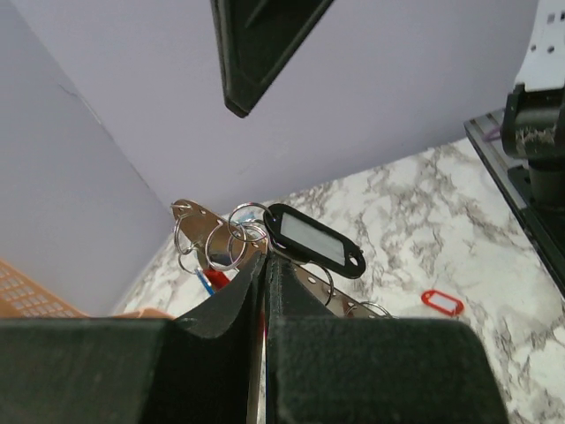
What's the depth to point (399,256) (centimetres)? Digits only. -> 46.8
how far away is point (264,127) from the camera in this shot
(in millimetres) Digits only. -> 749
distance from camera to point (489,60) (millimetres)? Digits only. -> 599
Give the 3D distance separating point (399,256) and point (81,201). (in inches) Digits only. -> 25.2
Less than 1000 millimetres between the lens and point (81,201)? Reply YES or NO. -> YES
